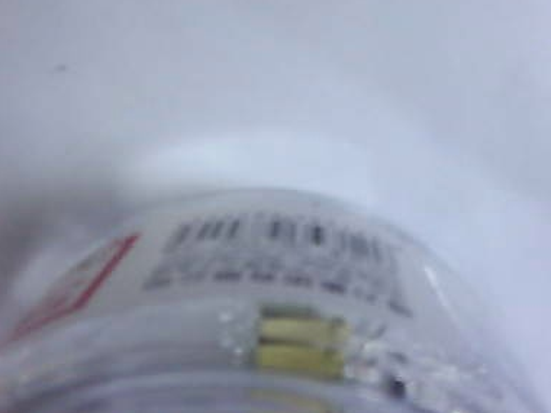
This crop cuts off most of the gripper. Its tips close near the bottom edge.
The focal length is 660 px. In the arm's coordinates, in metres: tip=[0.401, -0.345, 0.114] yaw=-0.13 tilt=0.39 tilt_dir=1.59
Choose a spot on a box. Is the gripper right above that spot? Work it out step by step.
Box: pixel (267, 364)
Going straight down, the gripper lands at: (269, 319)
Gap right in the picture ≈ 0.005 m
Gap up in the picture ≈ 0.014 m, ignoring height (the point only appears below the landing spot because of the viewpoint)
Picture right, in the arm's axes = (cos(yaw), sin(yaw)) = (cos(-0.13), sin(-0.13)) = (0.992, -0.130)
Picture up, in the arm's axes = (-sin(yaw), cos(yaw)) = (0.130, 0.992)
Move = gap right × picture right + gap up × picture up = 0.005 × (0.992, -0.130) + 0.014 × (0.130, 0.992) = (0.007, 0.013) m
New position = tip + move = (0.401, -0.345) + (0.007, 0.013) = (0.408, -0.332) m
Length of the move = √(0.007² + 0.013²) = 0.015 m
Lined up (within 0.02 m)? 0.015 < 0.02, so yes
